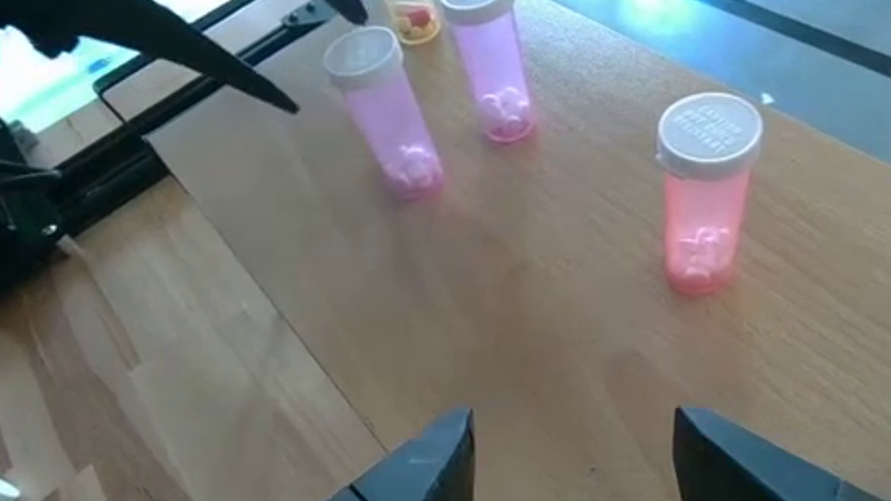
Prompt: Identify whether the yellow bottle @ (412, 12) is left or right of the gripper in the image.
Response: left

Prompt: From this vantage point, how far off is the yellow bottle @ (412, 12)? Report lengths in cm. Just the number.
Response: 30.2

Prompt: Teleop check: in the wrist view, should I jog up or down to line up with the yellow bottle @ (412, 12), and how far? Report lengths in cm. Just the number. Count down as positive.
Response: -9.4

